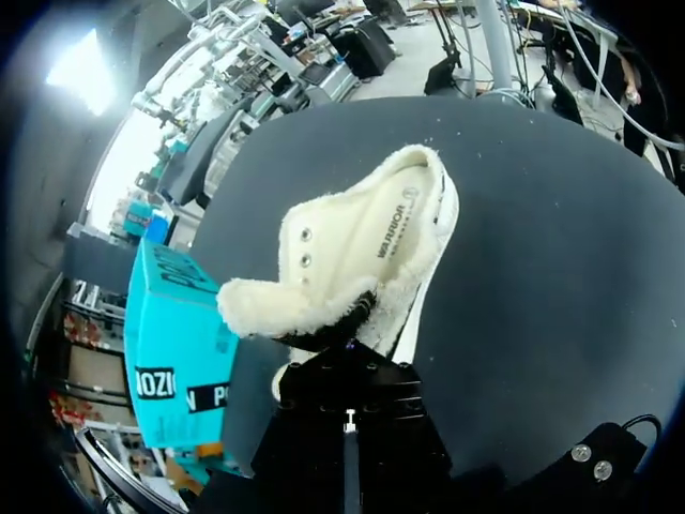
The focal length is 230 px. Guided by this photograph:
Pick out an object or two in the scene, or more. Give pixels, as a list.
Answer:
- folded-over tongue (279, 306)

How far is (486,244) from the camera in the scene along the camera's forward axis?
0.565 ft

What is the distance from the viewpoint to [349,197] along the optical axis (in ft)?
0.576

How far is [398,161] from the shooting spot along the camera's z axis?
19.2 cm

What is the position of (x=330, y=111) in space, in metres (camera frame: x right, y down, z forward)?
(-0.037, -0.289, 0.361)

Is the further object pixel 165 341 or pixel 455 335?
pixel 165 341

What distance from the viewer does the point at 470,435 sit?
129 millimetres

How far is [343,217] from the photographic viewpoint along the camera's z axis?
17.8cm

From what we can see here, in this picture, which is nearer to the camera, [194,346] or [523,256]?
[523,256]

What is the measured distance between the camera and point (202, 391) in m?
0.249

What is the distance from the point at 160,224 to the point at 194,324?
1176 mm

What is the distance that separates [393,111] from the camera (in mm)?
277

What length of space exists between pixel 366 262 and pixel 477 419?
169 millimetres

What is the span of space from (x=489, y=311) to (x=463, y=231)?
7.4cm

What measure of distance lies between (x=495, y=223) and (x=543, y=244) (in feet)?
0.168

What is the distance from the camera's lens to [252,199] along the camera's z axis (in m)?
0.394

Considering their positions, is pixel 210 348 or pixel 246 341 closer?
pixel 210 348

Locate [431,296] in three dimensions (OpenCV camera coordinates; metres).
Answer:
(0.072, 0.028, 0.186)
